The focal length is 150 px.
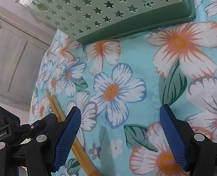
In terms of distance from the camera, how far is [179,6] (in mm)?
106

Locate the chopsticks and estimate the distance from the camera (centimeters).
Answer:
(93, 166), 13.8 centimeters

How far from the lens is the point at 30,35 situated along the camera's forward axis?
1.50 meters

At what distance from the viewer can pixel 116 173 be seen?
11.9cm

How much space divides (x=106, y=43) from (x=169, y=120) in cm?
12.3

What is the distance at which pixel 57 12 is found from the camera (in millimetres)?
162

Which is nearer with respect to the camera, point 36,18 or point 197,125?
point 197,125

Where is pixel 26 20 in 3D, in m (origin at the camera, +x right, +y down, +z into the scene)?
(-0.868, -0.662, 1.244)

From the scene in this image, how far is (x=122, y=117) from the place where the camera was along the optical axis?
135 mm

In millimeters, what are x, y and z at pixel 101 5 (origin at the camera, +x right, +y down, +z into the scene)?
(-9, -85, 136)

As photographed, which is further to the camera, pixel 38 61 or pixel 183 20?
pixel 38 61

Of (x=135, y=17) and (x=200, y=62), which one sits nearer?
(x=200, y=62)

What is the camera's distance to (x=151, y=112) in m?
0.12

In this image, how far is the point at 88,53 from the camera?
8.06 inches

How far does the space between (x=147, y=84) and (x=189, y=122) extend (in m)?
0.05

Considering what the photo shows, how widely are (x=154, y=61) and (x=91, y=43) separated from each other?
4.23 inches

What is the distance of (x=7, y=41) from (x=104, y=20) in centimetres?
169.3

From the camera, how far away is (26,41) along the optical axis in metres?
1.49
